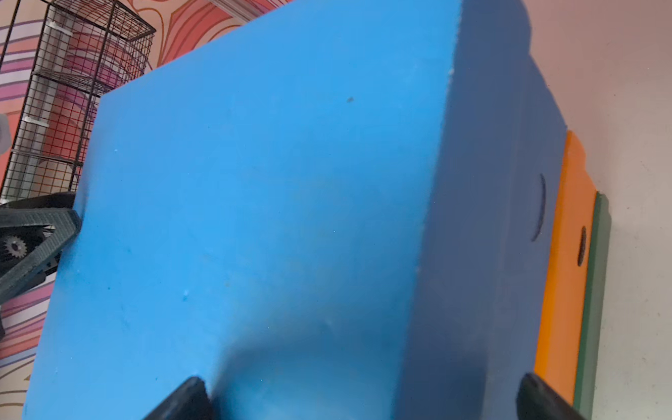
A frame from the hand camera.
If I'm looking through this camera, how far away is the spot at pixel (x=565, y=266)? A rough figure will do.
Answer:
~18 cm
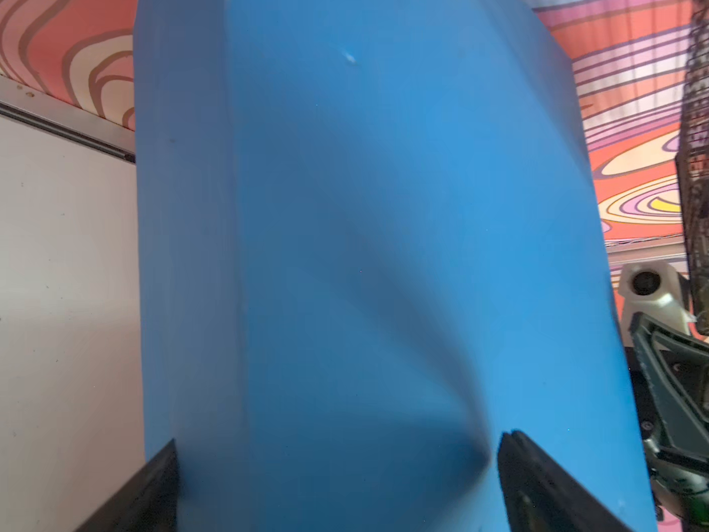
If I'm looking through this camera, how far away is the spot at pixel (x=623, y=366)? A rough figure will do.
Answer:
~21 cm
